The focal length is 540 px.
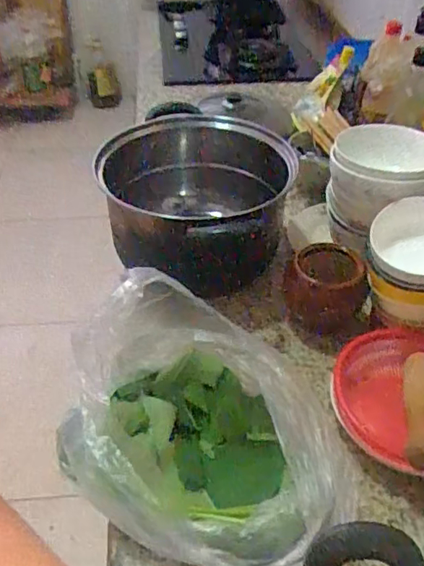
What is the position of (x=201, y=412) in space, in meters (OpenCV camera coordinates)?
(-0.013, 0.149, 0.623)

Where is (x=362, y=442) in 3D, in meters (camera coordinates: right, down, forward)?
(0.163, 0.173, 0.589)

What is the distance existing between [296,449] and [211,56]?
179.8cm

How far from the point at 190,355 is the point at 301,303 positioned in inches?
7.41

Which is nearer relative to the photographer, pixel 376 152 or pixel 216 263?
pixel 376 152

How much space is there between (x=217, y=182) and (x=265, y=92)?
19.09 inches

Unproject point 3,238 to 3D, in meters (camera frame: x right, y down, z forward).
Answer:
(-0.254, -0.055, 0.651)

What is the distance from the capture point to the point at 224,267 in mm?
779

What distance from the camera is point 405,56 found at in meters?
0.887

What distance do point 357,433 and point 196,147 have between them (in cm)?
53.2

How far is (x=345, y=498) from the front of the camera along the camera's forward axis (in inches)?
19.63

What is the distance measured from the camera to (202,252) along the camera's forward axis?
0.765 metres

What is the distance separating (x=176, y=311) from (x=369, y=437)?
25.4 cm

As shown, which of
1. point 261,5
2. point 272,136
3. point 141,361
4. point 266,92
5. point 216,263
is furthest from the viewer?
point 261,5

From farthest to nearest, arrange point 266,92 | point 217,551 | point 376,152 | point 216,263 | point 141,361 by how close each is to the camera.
point 266,92, point 216,263, point 376,152, point 141,361, point 217,551

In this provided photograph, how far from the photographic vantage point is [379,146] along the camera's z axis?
71.3 cm

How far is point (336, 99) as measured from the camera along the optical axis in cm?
112.4

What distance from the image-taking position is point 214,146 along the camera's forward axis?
0.875 metres

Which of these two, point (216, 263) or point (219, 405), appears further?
point (216, 263)

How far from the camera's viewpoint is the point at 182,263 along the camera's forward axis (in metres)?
0.782

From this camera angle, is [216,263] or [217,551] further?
[216,263]

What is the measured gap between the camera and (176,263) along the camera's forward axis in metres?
0.784

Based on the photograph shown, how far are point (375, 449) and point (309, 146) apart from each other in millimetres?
547
